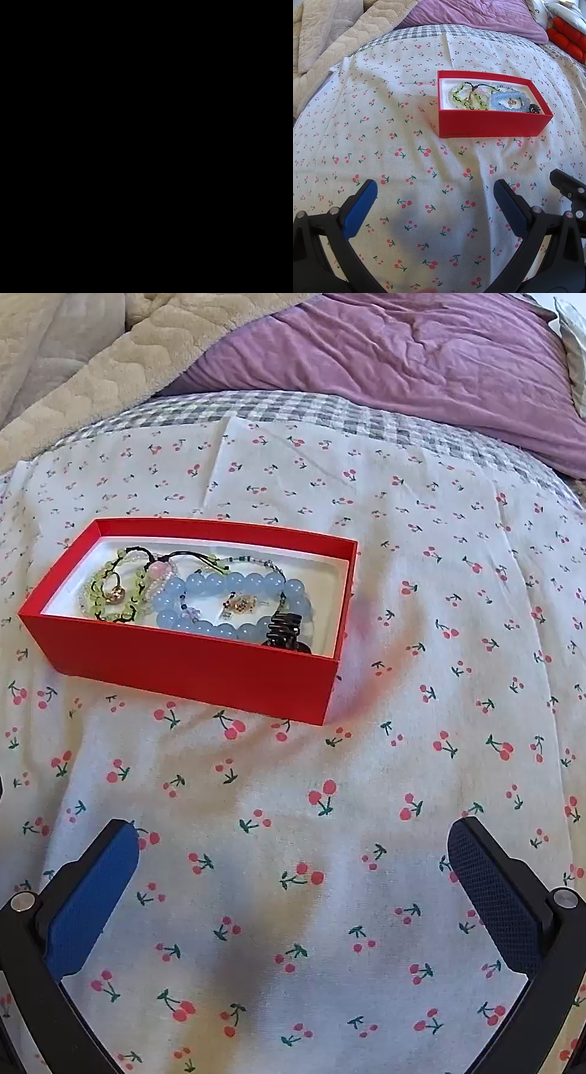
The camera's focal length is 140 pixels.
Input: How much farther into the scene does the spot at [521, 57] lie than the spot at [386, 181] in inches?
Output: 5.2 in
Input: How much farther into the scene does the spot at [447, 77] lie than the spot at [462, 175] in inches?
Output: 1.2 in
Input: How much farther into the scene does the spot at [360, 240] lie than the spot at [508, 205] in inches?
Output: 1.8 in
